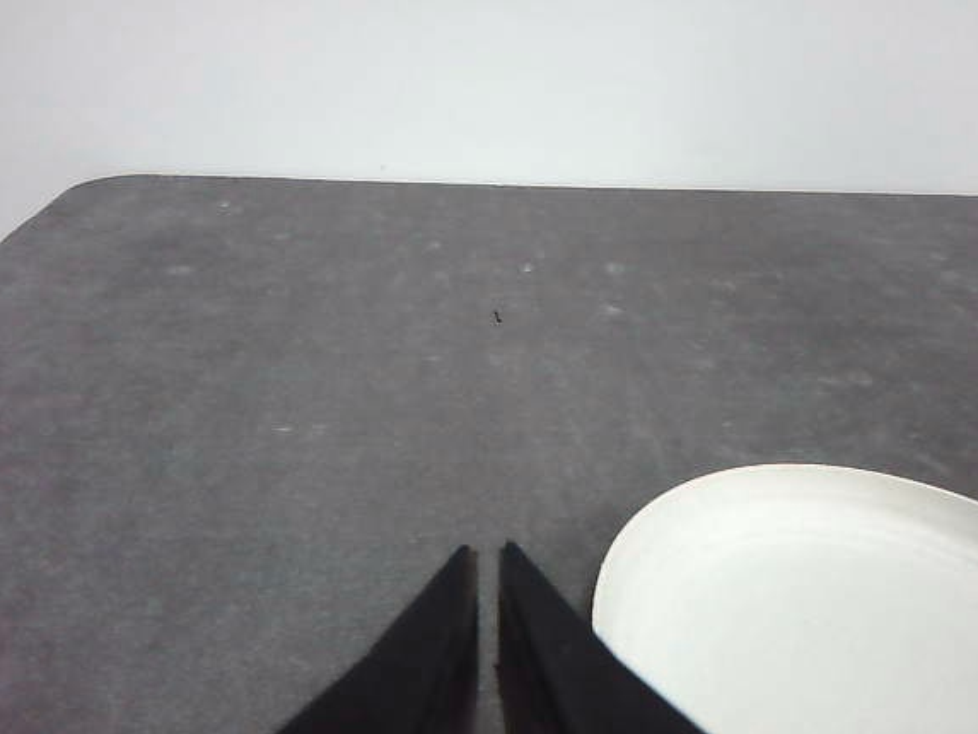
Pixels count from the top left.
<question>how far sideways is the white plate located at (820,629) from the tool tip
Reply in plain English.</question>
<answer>I need to move sideways to line up with the white plate located at (820,629), and the move is 11.9 centimetres to the right.</answer>
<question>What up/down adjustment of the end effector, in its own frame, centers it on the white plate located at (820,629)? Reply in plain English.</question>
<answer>The up/down offset of the white plate located at (820,629) from the tool axis, in the gripper's frame, is 11.2 centimetres down.</answer>
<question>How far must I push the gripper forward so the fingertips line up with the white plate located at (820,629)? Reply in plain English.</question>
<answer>Along where the gripper points, the separation between its tips and the white plate located at (820,629) is 12.8 centimetres.</answer>
